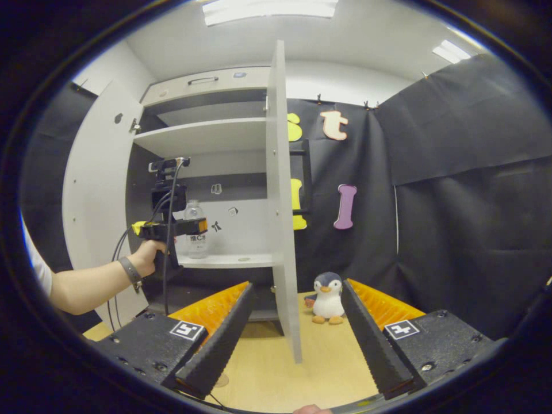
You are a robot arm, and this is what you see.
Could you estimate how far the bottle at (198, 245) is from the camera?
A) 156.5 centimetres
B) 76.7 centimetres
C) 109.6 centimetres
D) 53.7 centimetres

D) 53.7 centimetres

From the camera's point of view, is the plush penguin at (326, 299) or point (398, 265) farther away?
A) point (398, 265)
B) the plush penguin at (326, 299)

A) point (398, 265)

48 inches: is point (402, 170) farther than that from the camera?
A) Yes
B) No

B) No

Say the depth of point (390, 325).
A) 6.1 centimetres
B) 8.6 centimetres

A) 6.1 centimetres

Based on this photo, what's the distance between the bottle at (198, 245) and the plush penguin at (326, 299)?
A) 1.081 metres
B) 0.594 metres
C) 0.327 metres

B) 0.594 metres

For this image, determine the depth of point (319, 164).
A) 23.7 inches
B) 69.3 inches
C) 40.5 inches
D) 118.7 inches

C) 40.5 inches

